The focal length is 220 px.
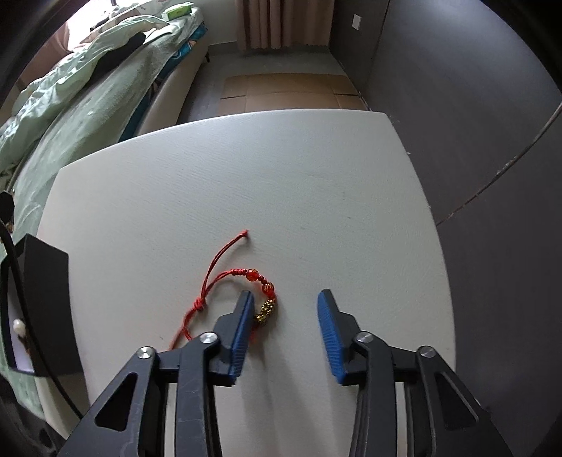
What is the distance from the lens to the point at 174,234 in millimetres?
137

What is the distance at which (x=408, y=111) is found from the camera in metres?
0.52

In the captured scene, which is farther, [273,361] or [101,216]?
[101,216]

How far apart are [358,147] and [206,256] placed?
0.14 metres

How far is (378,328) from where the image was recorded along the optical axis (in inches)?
4.50

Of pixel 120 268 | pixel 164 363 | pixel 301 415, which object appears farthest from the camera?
pixel 120 268

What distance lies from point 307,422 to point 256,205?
0.14 meters

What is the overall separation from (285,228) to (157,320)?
0.10 metres

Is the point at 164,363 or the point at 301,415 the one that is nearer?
the point at 164,363

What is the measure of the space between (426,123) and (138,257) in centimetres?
70.9

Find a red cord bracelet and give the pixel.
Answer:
(268, 288)

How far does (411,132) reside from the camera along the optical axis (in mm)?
540

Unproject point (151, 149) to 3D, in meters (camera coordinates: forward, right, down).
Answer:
(0.165, -0.126, -0.089)

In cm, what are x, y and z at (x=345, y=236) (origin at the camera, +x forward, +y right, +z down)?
(13.4, 3.9, -0.4)

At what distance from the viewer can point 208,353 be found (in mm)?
67

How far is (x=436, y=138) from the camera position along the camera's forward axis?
1.410 feet

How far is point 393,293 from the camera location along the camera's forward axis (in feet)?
0.40

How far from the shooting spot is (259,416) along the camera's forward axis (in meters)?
0.10
